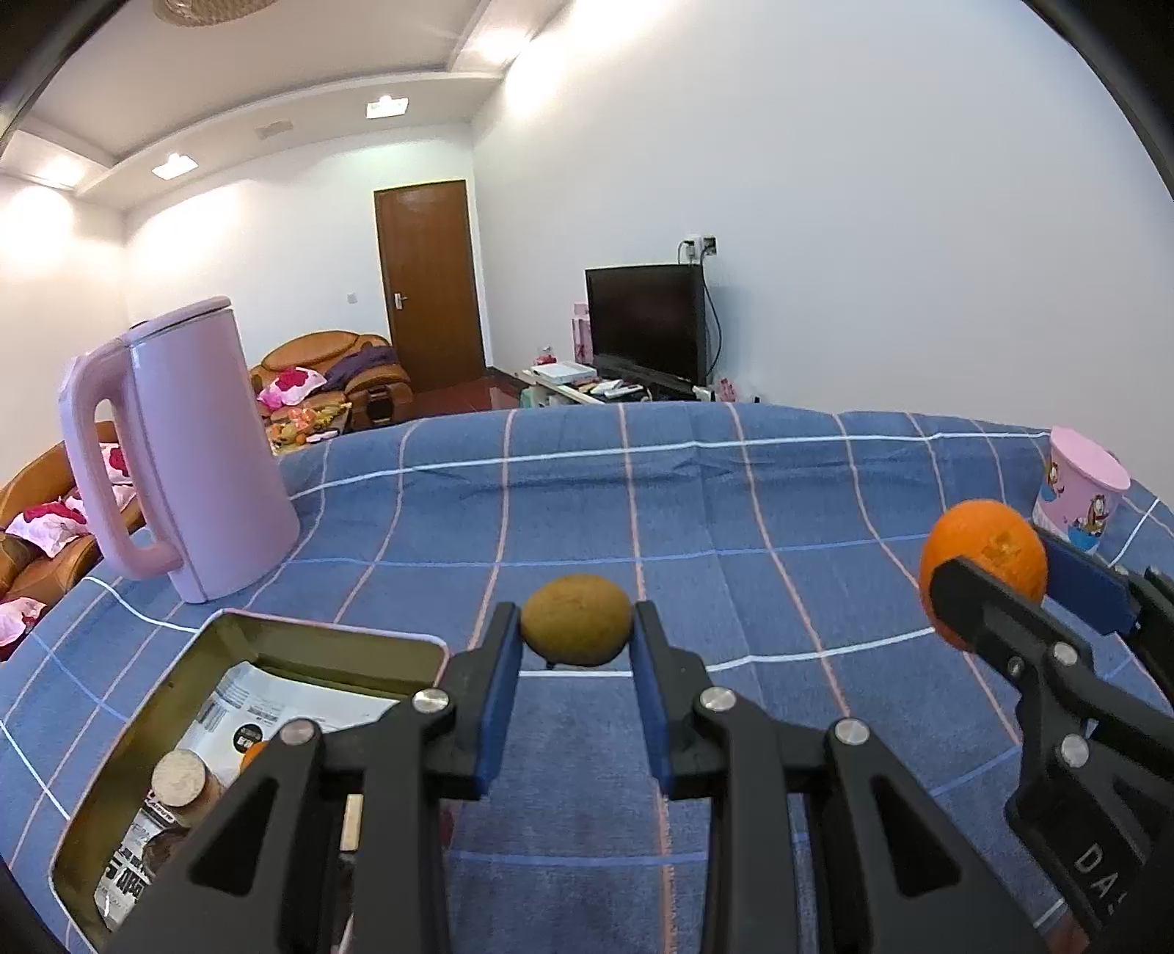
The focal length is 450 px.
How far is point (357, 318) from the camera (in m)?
3.47
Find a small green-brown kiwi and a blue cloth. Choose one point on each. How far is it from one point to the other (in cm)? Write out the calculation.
Small green-brown kiwi: at (577, 621), depth ≈ 10.7 cm
Blue cloth: at (772, 538), depth ≈ 28.2 cm
Difference across the image ≈ 13.3 cm
Depth difference = 28.2 - 10.7 = 17.5 cm
Distance = sqrt(difference across the image^2 + depth difference^2) = sqrt(13.3^2 + 17.5^2) = 22.0 cm
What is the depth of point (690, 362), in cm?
152.1
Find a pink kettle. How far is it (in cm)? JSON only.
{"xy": [205, 475], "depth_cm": 24.0}
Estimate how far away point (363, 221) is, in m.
3.13
